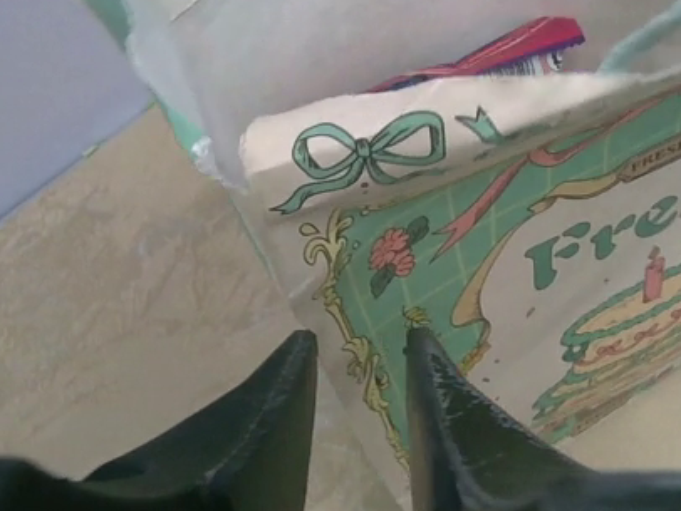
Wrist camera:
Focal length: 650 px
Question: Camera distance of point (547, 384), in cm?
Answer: Approximately 23.8 centimeters.

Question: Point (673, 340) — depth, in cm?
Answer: 27.1 centimeters, roughly.

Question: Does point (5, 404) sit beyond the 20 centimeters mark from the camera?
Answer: yep

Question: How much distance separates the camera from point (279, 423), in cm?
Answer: Close to 9.7 centimeters.

